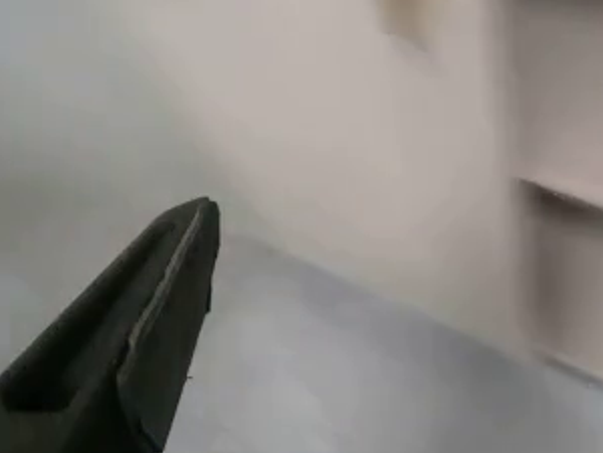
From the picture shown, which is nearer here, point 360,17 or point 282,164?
point 360,17

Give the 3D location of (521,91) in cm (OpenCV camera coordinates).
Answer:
(17.5, -10.8, 50.4)

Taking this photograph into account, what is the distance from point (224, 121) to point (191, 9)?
15.5cm

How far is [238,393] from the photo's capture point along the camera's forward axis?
0.927 metres

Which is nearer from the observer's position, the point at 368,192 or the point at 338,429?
the point at 368,192

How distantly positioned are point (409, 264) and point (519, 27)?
266mm

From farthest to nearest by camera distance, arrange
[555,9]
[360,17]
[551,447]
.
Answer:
[551,447]
[555,9]
[360,17]

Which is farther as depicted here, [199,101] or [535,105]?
[199,101]

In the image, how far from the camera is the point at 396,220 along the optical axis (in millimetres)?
611

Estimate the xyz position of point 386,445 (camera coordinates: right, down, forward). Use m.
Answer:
(0.106, 0.270, 0.804)

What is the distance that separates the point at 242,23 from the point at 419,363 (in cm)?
51.7

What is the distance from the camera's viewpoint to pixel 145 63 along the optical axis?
66.6cm

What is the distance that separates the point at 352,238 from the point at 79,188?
289 millimetres

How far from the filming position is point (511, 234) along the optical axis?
50.4 cm

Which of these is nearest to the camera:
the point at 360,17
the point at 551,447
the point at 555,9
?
the point at 360,17

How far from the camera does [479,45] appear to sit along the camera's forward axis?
35.9 cm

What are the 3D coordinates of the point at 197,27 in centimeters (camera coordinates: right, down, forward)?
(-7.8, -15.7, 54.5)

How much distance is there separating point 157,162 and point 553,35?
0.470 m

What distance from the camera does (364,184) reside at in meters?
0.589

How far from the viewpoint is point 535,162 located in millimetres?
468

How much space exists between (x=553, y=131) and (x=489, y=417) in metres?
0.428

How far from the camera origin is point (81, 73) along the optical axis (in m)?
0.698

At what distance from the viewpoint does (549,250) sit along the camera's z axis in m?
0.713
